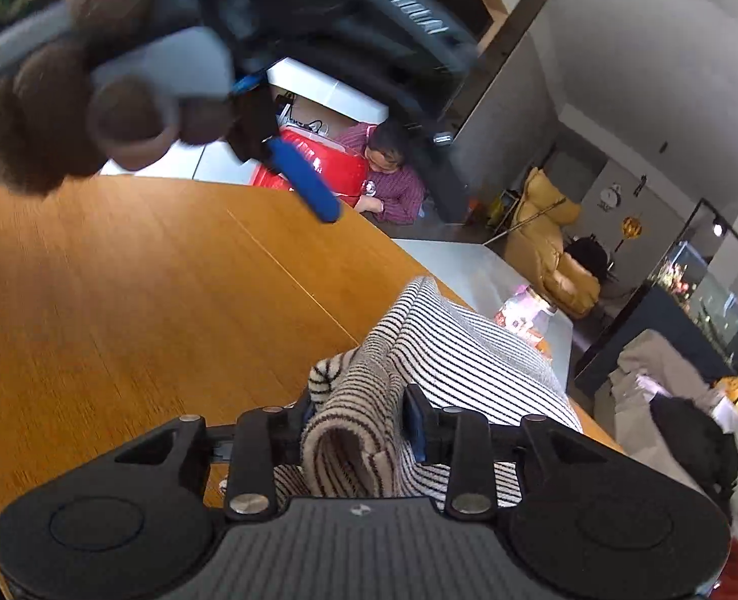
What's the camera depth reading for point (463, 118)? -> 9.7 ft
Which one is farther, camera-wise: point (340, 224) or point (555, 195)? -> point (555, 195)
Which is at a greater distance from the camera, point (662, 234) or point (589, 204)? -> point (589, 204)
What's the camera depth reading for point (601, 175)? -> 16.6 ft
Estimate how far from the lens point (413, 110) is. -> 0.4 ft
